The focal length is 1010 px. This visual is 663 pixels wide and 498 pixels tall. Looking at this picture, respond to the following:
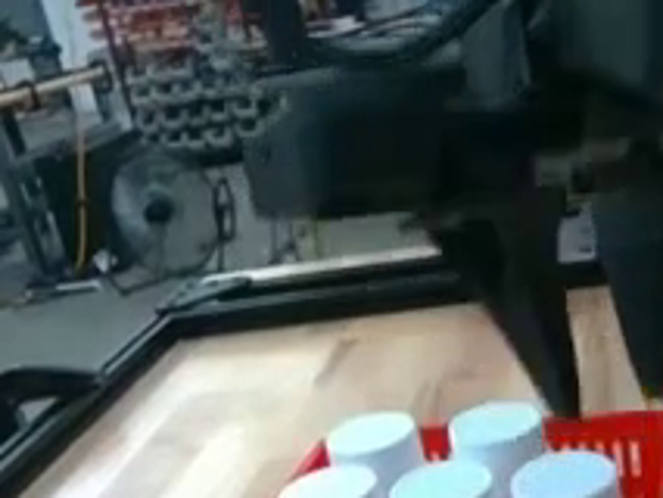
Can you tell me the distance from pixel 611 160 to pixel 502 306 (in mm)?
52

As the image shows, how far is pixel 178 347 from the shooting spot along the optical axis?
741 mm

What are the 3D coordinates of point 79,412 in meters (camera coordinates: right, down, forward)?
(-0.148, 0.100, 0.643)

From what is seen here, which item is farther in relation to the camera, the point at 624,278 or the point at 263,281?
the point at 263,281

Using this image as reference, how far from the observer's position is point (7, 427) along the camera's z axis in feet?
2.221

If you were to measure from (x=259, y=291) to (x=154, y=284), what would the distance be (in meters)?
2.931

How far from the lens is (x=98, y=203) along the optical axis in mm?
3647

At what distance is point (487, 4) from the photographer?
27.1cm

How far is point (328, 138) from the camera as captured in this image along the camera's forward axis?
0.271 meters

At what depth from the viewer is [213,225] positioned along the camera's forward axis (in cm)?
360.7

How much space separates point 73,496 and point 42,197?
326.2 cm

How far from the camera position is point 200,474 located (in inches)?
21.25

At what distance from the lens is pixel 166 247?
3636mm

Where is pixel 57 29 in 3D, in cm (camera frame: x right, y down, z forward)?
(-96.7, -78.7, 413.0)

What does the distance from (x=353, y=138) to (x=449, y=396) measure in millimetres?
313

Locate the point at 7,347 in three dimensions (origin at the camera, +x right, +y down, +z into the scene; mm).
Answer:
(-968, 313, 3352)

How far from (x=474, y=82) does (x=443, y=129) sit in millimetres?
15

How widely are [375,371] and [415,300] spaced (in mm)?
115

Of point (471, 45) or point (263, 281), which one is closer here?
point (471, 45)

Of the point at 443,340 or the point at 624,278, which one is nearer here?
the point at 624,278

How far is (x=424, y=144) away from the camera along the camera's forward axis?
274mm
